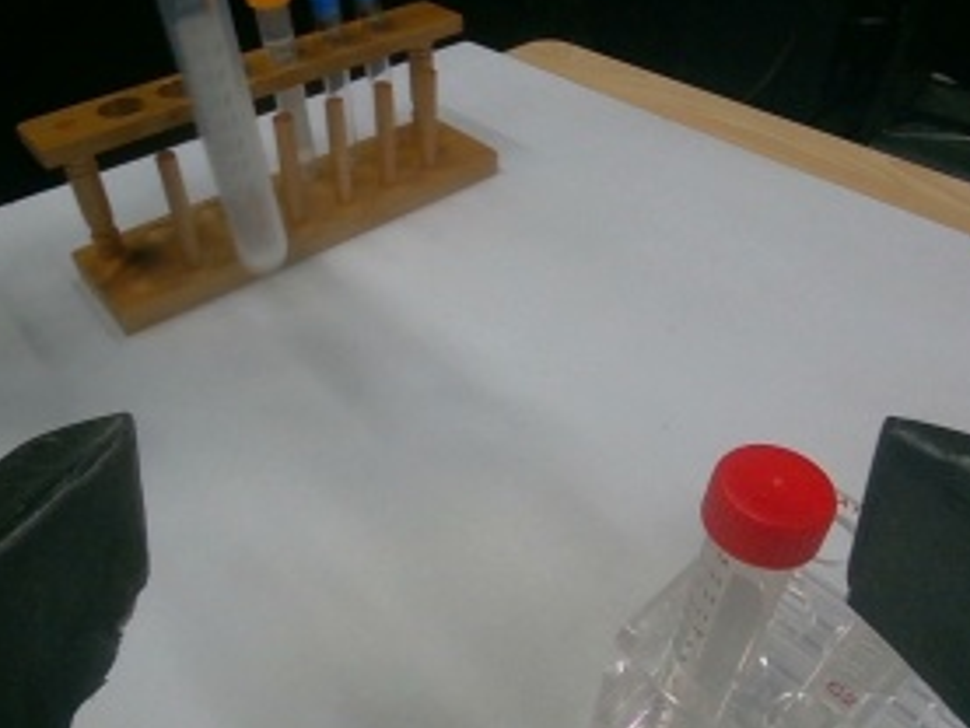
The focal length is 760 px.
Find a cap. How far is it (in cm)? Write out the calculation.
Location: (768, 509)
Edge pixels: (742, 557), (794, 453)
Size in the image = √((794 - 742)² + (557 - 453)²) = 116 px
True size ≈ 2.1 cm
Depth = focal length × true size / size in the image = 760 × 2.1 / 116 = 13.8 cm
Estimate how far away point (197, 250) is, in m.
0.384
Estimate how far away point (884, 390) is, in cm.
32.1
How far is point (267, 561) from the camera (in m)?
0.274
